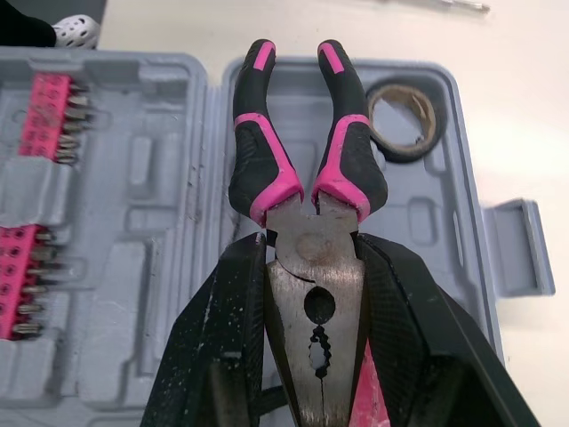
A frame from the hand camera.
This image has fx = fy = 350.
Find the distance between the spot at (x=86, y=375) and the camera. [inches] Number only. 5.3
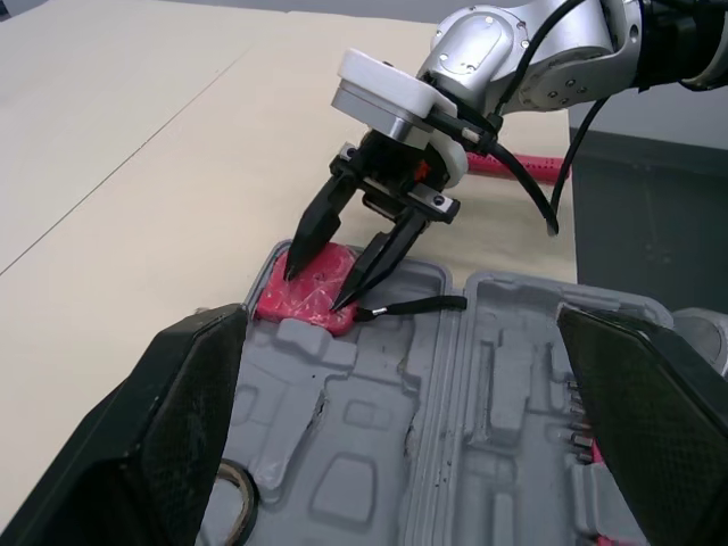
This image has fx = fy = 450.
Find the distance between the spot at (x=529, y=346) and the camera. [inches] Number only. 10.0
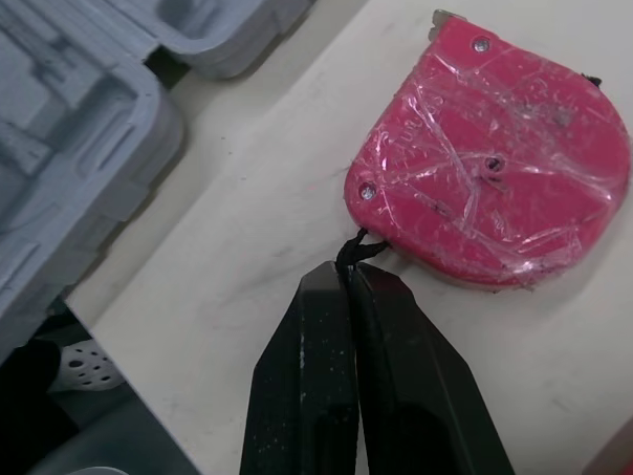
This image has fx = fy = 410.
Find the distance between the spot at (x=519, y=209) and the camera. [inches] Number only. 3.6
